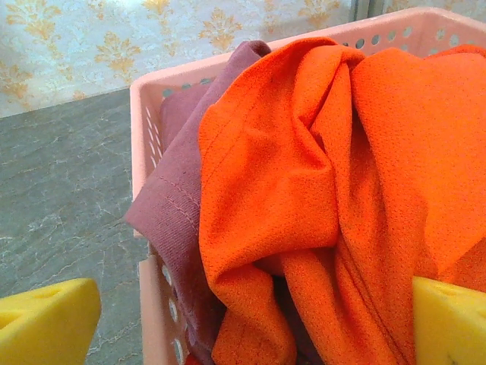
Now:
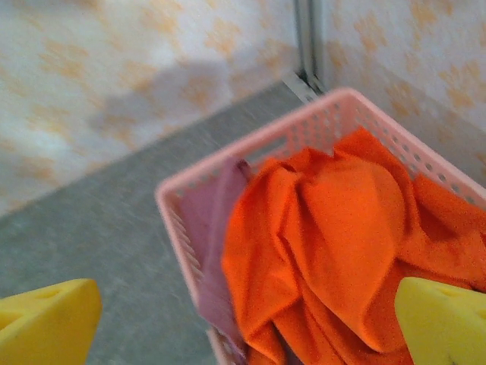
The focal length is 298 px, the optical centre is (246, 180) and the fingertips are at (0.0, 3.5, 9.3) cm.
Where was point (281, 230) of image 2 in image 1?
[313, 117]
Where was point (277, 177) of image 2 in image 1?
[318, 52]
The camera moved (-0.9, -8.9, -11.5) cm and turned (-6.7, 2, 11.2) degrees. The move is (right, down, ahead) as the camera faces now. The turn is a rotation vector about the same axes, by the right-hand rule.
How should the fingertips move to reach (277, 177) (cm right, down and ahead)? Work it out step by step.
Match in image 1: (318, 52)
Lens distortion: small
With the camera's turn undone = (318, 52) rotated by (6.7, -2, -11.2) degrees = (280, -2)
Parallax in y = -2 − 177 = -179 px
Pixels from centre = -2 − 180 = -182 px
Depth = (focal length × move down − pixels from centre × move ahead) / parallax = (298 × (-8.9) − (-182) × (-11.5)) / (-179) = (-2652.2 − 2093) / (-179) = -4745.2 / (-179) = 26.5 cm
Right of the camera = (x − centre x) × depth / focal length = (277 − 246) × 26.5 / 298 = 2.8 cm
Down from the camera = (y − centre y) × depth / focal length = (177 − 180) × 26.5 / 298 = -0.3 cm
From the fingertips = (right, down, depth) − fingertips = (2.8, -0.3, 26.5) − (0.0, 3.5, 9.3) = (2.8, -3.8, 17.2) cm
If I closed now, would that point be between the fingertips? no
